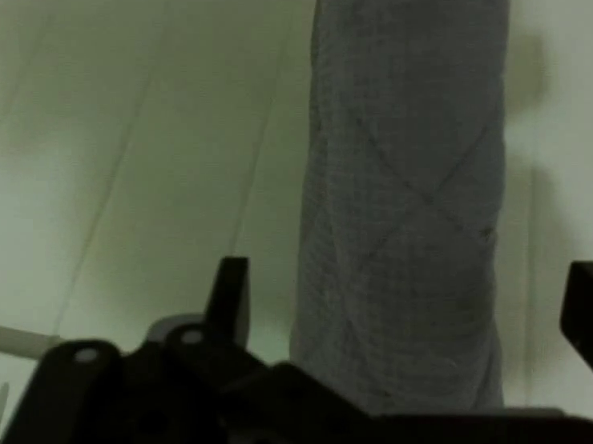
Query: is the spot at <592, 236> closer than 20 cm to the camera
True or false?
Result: false
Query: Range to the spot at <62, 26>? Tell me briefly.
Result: The spot at <62, 26> is at a depth of 41.1 cm.
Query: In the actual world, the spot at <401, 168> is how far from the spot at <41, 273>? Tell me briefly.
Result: The real-world distance between the spot at <401, 168> and the spot at <41, 273> is approximately 25.4 cm.
